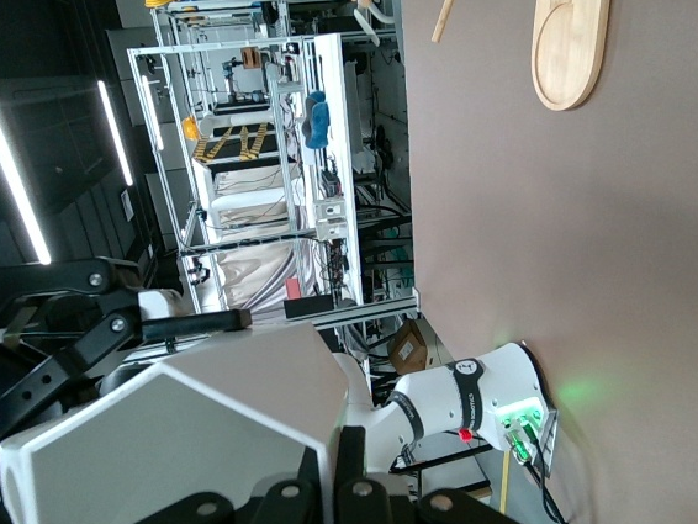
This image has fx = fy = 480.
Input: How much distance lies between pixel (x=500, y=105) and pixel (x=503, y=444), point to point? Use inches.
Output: 23.9 inches
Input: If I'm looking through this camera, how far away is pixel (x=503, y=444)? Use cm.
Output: 84.7 centimeters
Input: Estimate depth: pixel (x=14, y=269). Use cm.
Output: 22.5 centimeters
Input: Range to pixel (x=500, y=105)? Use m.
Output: 0.828 meters
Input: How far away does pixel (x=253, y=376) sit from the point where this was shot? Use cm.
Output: 14.3 centimeters
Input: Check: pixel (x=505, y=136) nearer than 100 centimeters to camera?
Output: yes
